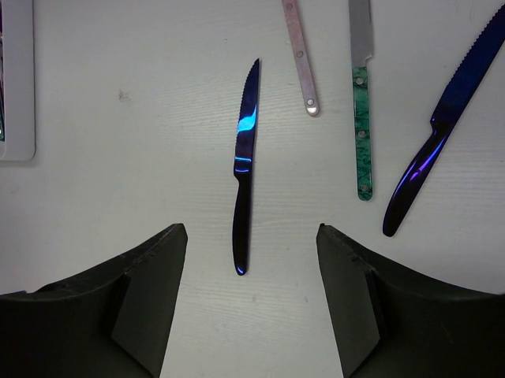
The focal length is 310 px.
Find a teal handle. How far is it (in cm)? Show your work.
Position in the image: (360, 75)
Edge pixels: (359, 68), (365, 200)
Span in the image = √((365 − 359)² + (200 − 68)²) = 132 px
Physical span ≈ 11.4 cm
Distance = focal length × physical span / span in the image = 310 × 11.4 / 132 = 26.8 cm
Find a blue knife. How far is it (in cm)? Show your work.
Position in the image: (461, 87)
Edge pixels: (433, 113), (454, 125)
Span in the image = √((454 − 433)² + (125 − 113)²) = 24 px
Physical span ≈ 1.8 cm
Distance = focal length × physical span / span in the image = 310 × 1.8 / 24 = 23.2 cm
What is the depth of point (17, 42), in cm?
39.3
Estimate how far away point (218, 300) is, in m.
0.328
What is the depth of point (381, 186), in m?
0.267
